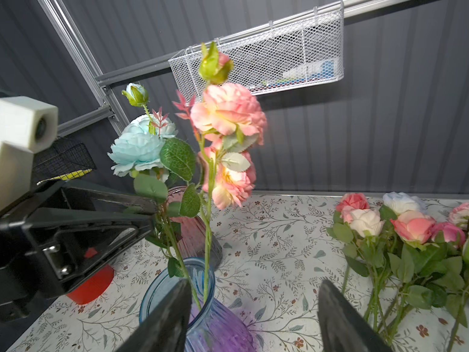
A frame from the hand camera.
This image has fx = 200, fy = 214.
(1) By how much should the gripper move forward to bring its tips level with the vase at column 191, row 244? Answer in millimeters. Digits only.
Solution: 295
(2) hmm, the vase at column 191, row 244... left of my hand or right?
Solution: left
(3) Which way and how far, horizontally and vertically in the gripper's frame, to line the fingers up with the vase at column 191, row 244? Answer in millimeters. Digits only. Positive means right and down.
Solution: [-143, 261]
